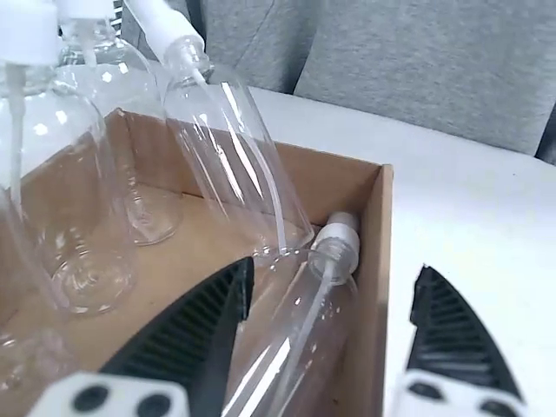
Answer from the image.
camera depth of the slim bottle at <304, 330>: 17 centimetres
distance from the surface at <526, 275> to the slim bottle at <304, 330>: 13 centimetres
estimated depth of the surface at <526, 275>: 21 centimetres
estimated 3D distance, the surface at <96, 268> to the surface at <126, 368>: 13 centimetres
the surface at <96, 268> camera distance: 19 centimetres
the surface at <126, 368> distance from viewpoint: 8 centimetres
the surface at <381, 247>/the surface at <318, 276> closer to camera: the surface at <381, 247>
